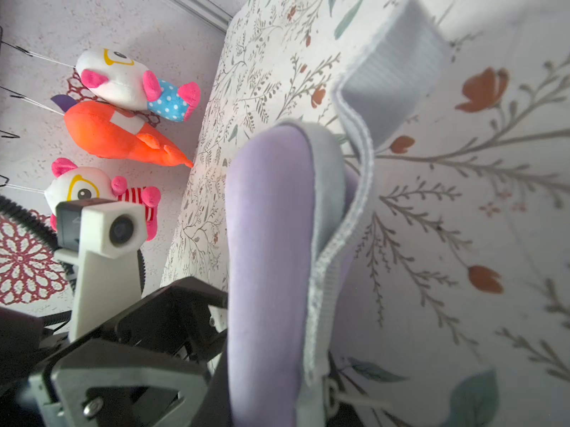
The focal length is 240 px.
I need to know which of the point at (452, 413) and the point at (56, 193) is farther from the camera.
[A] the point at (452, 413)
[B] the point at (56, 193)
[B]
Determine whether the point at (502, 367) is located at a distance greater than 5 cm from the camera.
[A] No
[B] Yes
[B]
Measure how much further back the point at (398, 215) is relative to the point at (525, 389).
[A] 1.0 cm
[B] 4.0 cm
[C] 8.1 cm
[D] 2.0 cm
[B]
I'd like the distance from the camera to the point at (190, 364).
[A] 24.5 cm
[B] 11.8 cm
[B]
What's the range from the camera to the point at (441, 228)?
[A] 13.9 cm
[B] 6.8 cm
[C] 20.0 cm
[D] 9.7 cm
[D]
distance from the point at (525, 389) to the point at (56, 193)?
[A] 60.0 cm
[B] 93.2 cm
[A]
